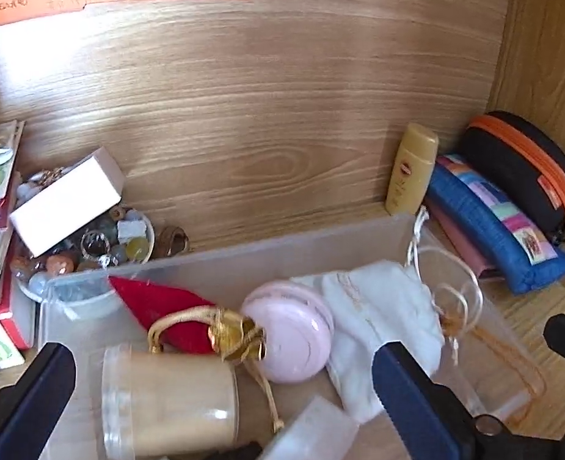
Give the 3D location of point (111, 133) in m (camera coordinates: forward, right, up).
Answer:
(0.263, -0.129, 0.076)

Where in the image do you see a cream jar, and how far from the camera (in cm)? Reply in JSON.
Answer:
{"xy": [170, 399], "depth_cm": 16.2}

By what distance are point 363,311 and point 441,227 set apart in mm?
218

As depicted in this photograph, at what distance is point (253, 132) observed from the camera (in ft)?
1.042

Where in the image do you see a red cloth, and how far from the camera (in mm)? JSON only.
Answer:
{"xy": [163, 307], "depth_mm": 185}

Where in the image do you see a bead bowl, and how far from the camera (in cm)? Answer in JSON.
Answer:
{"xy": [90, 249], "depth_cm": 22.7}

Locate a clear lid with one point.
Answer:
[298,457]

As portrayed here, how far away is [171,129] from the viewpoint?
0.284m

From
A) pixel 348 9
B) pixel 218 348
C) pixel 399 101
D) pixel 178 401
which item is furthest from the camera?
pixel 399 101

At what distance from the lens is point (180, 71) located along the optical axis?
0.853 ft

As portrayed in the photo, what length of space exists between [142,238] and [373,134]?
25.2 cm

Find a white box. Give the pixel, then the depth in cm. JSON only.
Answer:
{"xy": [66, 207], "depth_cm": 20.7}

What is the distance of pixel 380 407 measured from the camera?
21.5 centimetres

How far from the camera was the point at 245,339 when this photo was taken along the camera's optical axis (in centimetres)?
18.1

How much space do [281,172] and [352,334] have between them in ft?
0.581

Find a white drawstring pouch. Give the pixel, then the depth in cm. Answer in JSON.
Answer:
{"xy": [383, 323], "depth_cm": 23.1}

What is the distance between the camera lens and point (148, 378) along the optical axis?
0.536 ft

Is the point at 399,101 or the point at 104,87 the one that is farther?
the point at 399,101

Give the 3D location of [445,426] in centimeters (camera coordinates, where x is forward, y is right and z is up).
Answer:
(7.0, 3.8, -4.2)

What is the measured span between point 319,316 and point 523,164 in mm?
274

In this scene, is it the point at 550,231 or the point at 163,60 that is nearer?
the point at 163,60

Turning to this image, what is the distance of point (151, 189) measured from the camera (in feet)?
1.001

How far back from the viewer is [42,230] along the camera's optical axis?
20.5 centimetres
